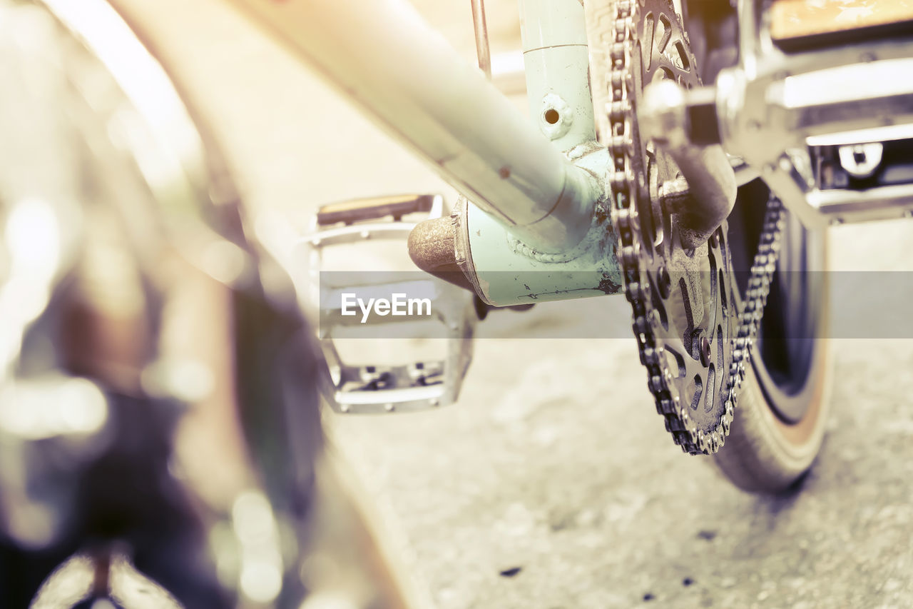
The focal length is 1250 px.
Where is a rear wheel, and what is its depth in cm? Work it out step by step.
Position in the image: (779, 357)
Edges: (766, 189), (774, 491)
Size in the image = √((774 - 766)² + (491 - 189)²) = 302 px
Physical size ≈ 17.8 cm
Depth = focal length × physical size / size in the image = 1250 × 17.8 / 302 = 73.7 cm
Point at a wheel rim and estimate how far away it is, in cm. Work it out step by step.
Position in the image: (784, 306)
Edges: (759, 180), (797, 422)
Size in the image = √((797 - 759)² + (422 - 180)²) = 245 px
Physical size ≈ 14.9 cm
Depth = focal length × physical size / size in the image = 1250 × 14.9 / 245 = 76.0 cm
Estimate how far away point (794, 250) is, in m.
0.76
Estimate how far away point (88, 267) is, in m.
0.46
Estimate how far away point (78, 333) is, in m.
0.45
